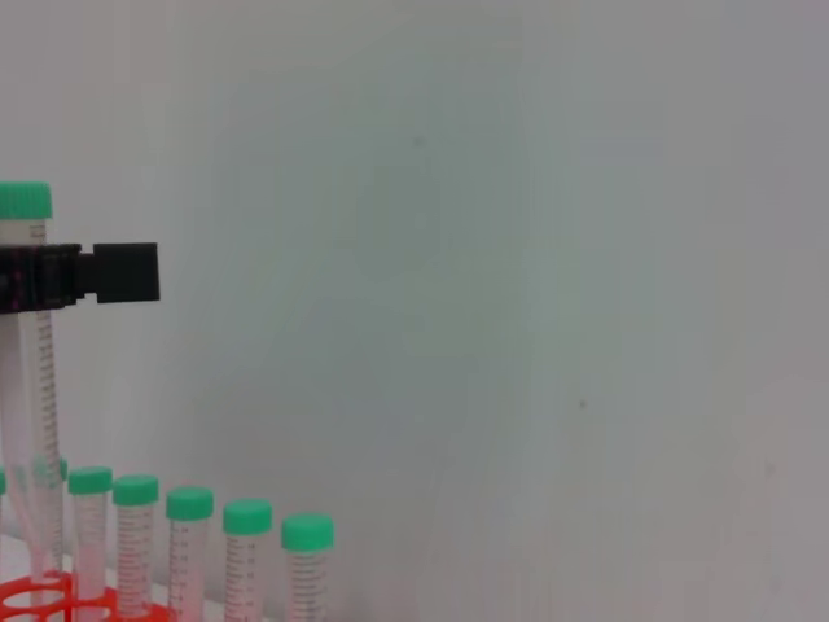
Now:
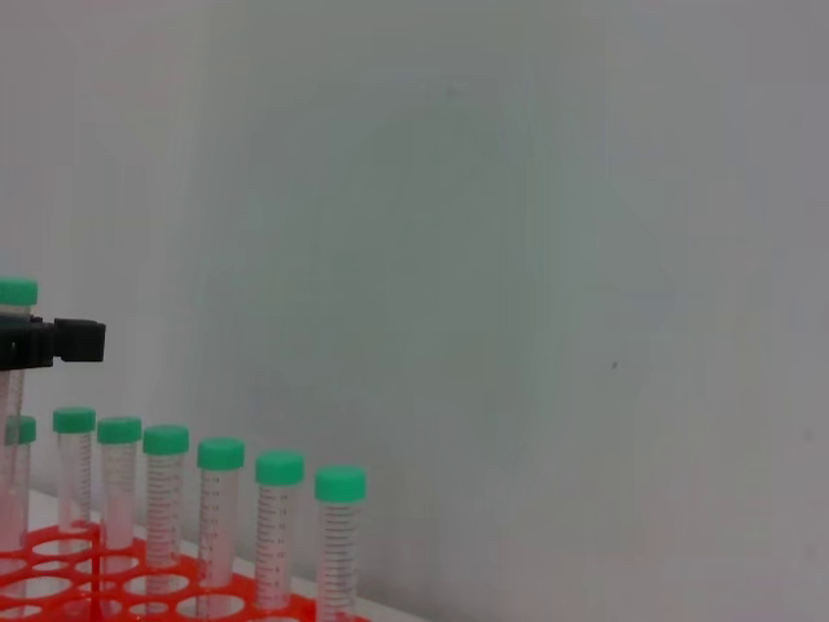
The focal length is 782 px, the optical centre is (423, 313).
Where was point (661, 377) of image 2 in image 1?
[624, 415]
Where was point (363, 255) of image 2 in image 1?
[334, 297]
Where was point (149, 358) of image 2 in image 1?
[124, 401]
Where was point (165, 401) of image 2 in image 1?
[140, 444]
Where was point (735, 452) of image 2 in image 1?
[697, 488]
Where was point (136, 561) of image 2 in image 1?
[108, 612]
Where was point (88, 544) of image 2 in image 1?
[60, 595]
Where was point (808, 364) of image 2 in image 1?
[765, 401]
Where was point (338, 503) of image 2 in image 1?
[305, 552]
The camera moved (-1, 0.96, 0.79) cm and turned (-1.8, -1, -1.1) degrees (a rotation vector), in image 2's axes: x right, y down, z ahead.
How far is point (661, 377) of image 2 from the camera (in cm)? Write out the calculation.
In image 1: (624, 415)
Lens distortion: small
Without the rotation = (624, 415) rotated by (1.8, 1, 1.1) degrees = (636, 394)
Parallax in x = 636 - 661 = -25 px
Pixels from centre = 636 - 423 = 213 px
Depth = (focal length · move right - pixels from centre · move ahead) / parallax = (782 · (-1) - 213 · 0.79) / (-25) = (-782 - 168.27) / (-25) = -950.27 / (-25) = 38.0 cm
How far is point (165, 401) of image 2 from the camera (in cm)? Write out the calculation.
In image 1: (140, 444)
Lens distortion: small
Without the rotation = (140, 444) rotated by (1.8, 1, 1.1) degrees = (154, 413)
Parallax in y = 413 - 401 = 12 px
Pixels from centre = 413 - 313 = 100 px
Depth = (focal length · move down - pixels from centre · move ahead) / parallax = (782 · 0.96 - 100 · 0.79) / 12 = (750.72 - 79) / 12 = 671.72 / 12 = 56.0 cm
